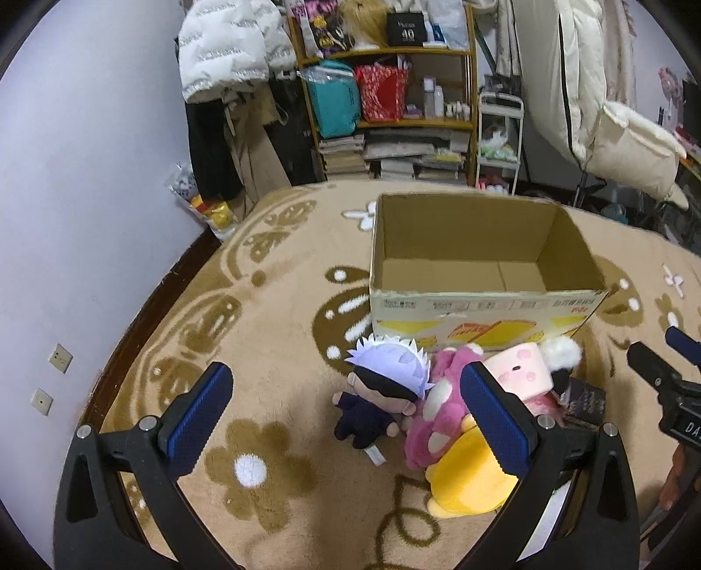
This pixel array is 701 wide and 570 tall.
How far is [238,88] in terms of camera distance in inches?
28.53

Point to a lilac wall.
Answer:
[65,219]

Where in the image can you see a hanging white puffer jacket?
(228, 48)

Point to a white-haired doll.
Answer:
[381, 394]

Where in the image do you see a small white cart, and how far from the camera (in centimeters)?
[500, 145], 89.9 centimeters

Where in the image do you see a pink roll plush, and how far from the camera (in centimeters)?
(521, 373), 18.9 centimeters

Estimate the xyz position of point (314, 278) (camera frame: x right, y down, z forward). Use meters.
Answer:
(-0.045, -0.011, 0.380)

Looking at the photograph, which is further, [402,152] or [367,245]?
[402,152]

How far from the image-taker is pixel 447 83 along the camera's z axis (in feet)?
3.000

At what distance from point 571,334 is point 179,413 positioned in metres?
0.355

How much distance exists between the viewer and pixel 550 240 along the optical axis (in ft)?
0.945

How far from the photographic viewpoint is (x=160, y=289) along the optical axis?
1.027 metres

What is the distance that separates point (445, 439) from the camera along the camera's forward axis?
0.574 ft

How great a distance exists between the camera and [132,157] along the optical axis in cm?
75.7

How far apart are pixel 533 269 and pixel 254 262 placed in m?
0.451

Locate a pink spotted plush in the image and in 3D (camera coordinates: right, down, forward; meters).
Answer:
[438, 412], at (0.075, 0.104, 0.196)

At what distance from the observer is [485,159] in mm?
930

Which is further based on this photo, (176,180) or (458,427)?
(176,180)

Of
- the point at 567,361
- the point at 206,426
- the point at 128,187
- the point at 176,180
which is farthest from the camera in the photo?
the point at 176,180

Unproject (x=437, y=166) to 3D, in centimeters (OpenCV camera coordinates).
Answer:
(40.3, -53.3, 107.4)

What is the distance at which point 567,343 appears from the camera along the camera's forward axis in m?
0.214

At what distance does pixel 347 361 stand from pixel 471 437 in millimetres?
144

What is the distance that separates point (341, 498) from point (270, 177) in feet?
3.897
